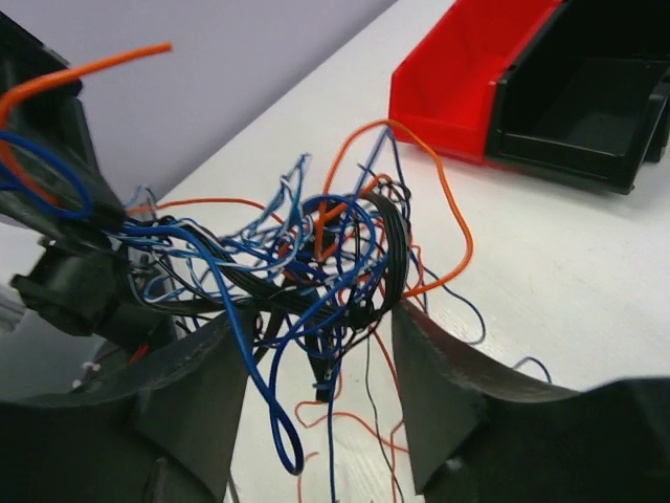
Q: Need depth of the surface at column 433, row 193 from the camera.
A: Looks like 0.415m.
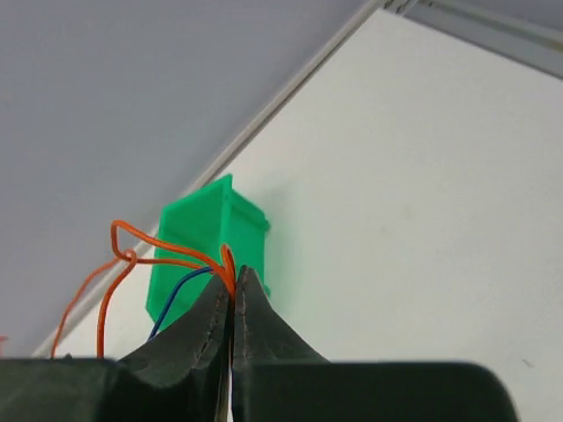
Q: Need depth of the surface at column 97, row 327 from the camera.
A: Looks like 0.673m.
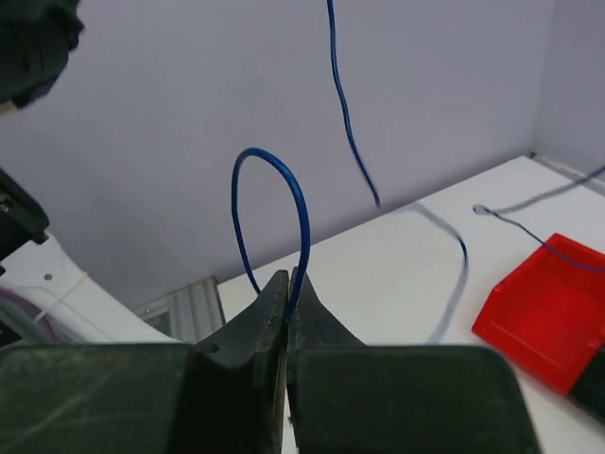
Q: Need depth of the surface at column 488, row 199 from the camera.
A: Looks like 0.716m.
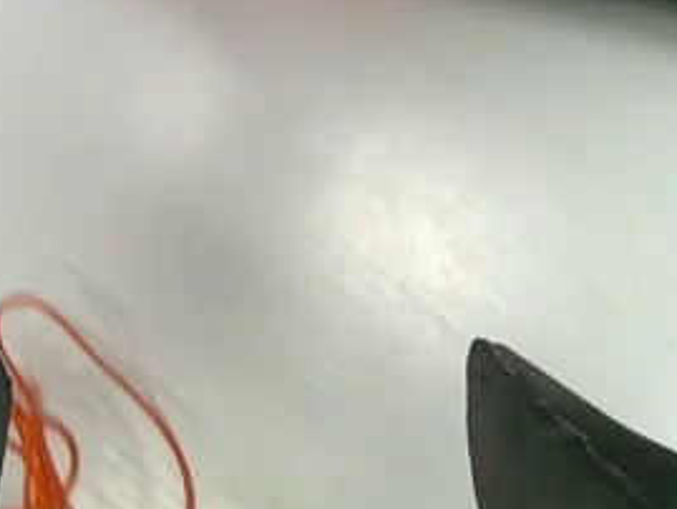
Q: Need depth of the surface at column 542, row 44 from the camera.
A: Looks like 0.274m.
